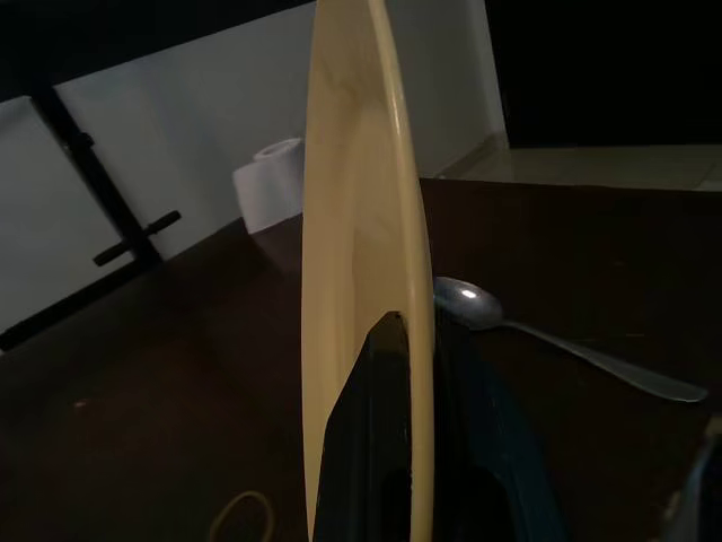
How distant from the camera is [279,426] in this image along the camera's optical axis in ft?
1.034

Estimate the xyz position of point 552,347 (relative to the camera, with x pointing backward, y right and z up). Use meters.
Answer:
(-0.292, 0.121, -0.053)

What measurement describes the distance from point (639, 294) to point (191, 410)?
1.114 ft

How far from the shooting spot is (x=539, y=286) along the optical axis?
34.8cm

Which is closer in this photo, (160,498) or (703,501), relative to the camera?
(703,501)

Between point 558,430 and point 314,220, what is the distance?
16.7cm

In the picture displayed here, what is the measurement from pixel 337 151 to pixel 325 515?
15.1cm

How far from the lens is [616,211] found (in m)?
0.398

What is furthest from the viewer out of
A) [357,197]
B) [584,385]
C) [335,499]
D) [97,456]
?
[97,456]

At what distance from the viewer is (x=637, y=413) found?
9.16 inches

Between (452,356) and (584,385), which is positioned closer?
(452,356)

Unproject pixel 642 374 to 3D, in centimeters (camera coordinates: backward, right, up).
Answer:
(-25.0, 15.3, -6.0)

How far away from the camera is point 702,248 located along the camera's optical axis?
32.0cm

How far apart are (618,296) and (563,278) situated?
0.044 m

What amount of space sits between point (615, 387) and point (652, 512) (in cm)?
6.8

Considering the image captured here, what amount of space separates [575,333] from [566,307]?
1.10 inches

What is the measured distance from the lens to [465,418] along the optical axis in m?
0.067

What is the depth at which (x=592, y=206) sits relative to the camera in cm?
42.0

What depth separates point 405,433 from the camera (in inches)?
2.64

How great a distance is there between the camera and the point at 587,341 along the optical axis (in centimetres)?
28.4

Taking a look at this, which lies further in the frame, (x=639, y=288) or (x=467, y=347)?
(x=639, y=288)

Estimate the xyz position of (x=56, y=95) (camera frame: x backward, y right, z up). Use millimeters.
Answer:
(-1060, -706, 390)

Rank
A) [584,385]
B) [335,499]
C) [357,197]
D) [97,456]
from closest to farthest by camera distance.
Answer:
[335,499]
[357,197]
[584,385]
[97,456]
